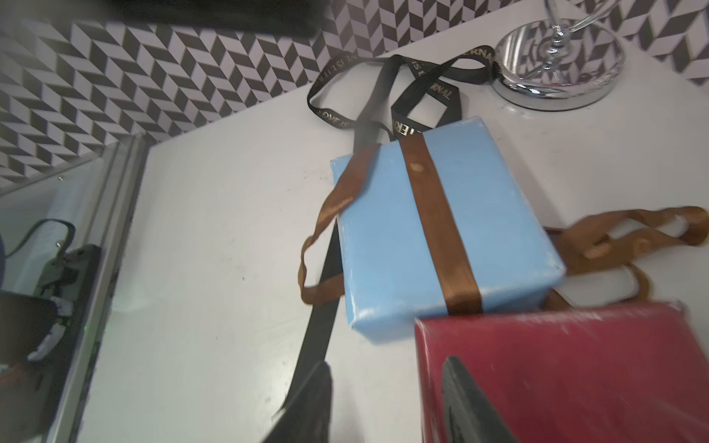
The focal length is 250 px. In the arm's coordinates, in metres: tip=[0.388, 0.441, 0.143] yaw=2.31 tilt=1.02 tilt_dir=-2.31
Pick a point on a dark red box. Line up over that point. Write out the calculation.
Dark red box: pixel (584, 375)
Spot straight below the gripper: (399, 383)
Offset right in the picture ≈ 0.091 m
Offset up in the picture ≈ 0.001 m
Picture right, in the arm's axes = (cos(yaw), sin(yaw)) = (cos(2.31), sin(2.31)) = (-0.674, 0.739)
Picture up, in the arm's axes = (-sin(yaw), cos(yaw)) = (-0.739, -0.674)
Move = offset right × picture right + offset up × picture up = 0.091 × (-0.674, 0.739) + 0.001 × (-0.739, -0.674) = (-0.062, 0.067) m
Goal = tip + move = (0.388, 0.441) + (-0.062, 0.067) = (0.326, 0.508) m
Distance to move = √((-0.062)² + 0.067²) = 0.091 m
Already lined up (within 0.02 m)? 0.091 ≥ 0.02, so no
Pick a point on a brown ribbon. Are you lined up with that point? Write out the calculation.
Brown ribbon: pixel (589, 253)
Spot straight below the gripper: (399, 383)
Offset right in the picture ≈ 0.167 m
Offset up in the picture ≈ 0.090 m
Picture right, in the arm's axes = (cos(yaw), sin(yaw)) = (cos(2.31), sin(2.31)) = (-0.674, 0.739)
Picture up, in the arm's axes = (-sin(yaw), cos(yaw)) = (-0.739, -0.674)
Move = offset right × picture right + offset up × picture up = 0.167 × (-0.674, 0.739) + 0.090 × (-0.739, -0.674) = (-0.179, 0.063) m
Goal = tip + move = (0.388, 0.441) + (-0.179, 0.063) = (0.209, 0.504) m
Distance to move = √((-0.179)² + 0.063²) = 0.190 m
Lined up (within 0.02 m)? 0.190 ≥ 0.02, so no
